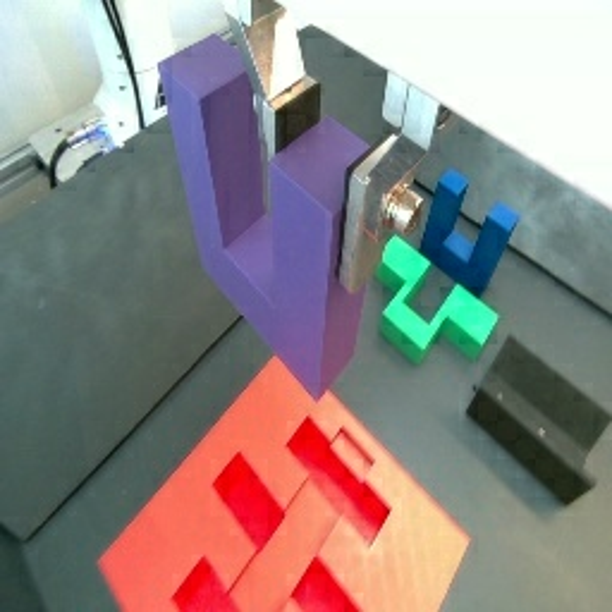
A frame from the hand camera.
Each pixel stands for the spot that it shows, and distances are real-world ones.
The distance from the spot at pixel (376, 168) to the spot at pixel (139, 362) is 38.1cm.
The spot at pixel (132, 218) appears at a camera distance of 41.9cm.
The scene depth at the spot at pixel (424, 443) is 42.5cm.
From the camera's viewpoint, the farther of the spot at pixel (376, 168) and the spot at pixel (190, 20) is the spot at pixel (190, 20).
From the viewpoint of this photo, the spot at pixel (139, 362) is 42.7cm away.
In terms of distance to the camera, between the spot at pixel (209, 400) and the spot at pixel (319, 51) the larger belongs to the spot at pixel (319, 51).
